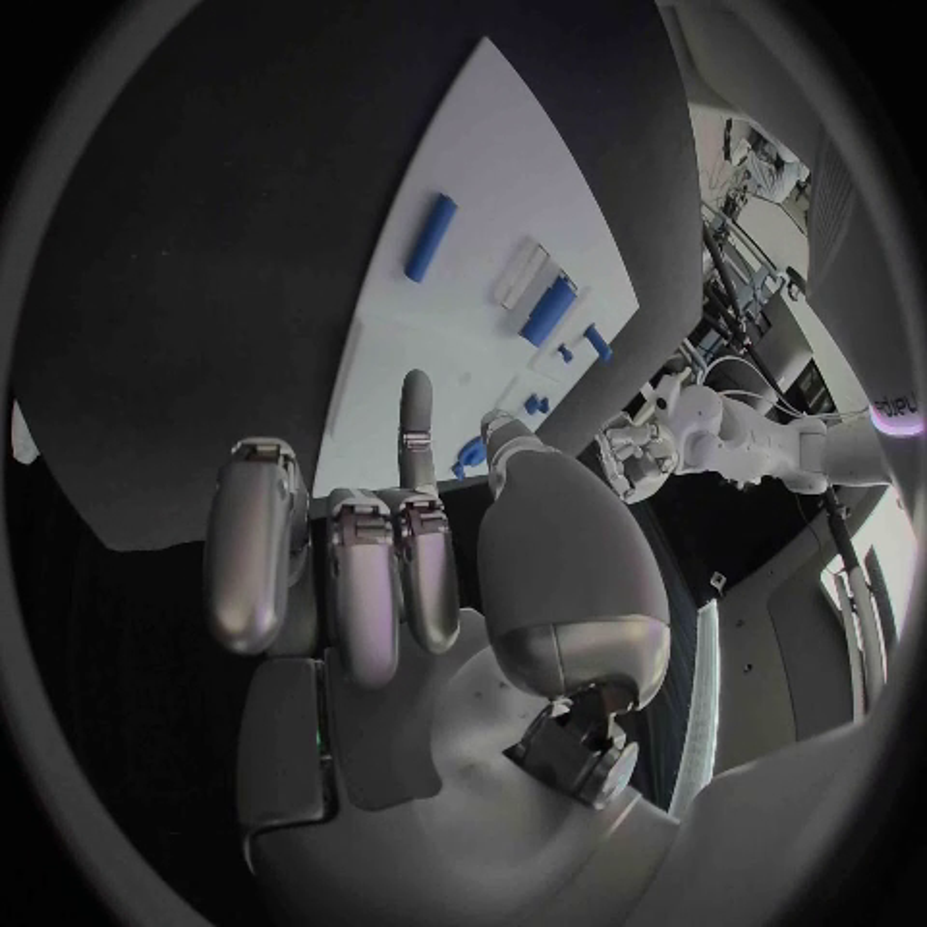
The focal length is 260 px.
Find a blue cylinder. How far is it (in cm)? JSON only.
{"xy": [443, 211], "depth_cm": 13.0}
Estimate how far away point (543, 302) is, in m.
0.217
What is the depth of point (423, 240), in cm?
14.1
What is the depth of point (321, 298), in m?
0.152
